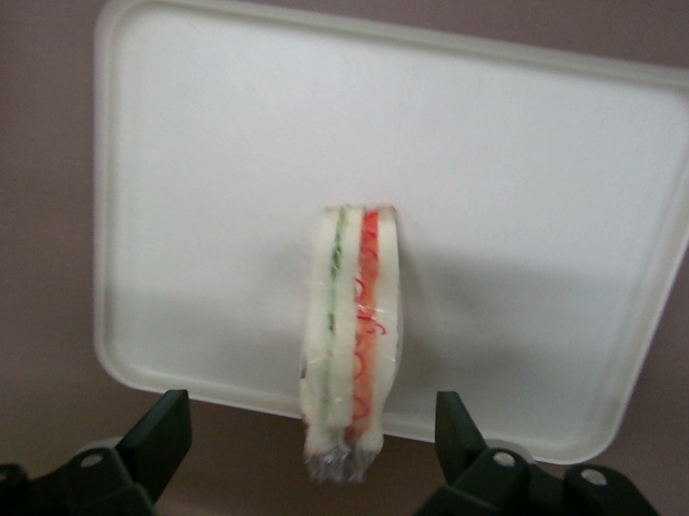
In this image, the depth of the point at (277,27) is roughly 250 millimeters.
In this image, the depth of the point at (384,331) is roughly 212 millimeters.
In this image, the depth of the point at (107,185) is roughly 282 millimeters.
In this image, the depth of the point at (670,49) is roughly 236 millimeters.
In this image, the depth of the point at (148,242) is roughly 290 millimeters.
In this image, the depth of the point at (645,367) is roughly 283 millimeters.
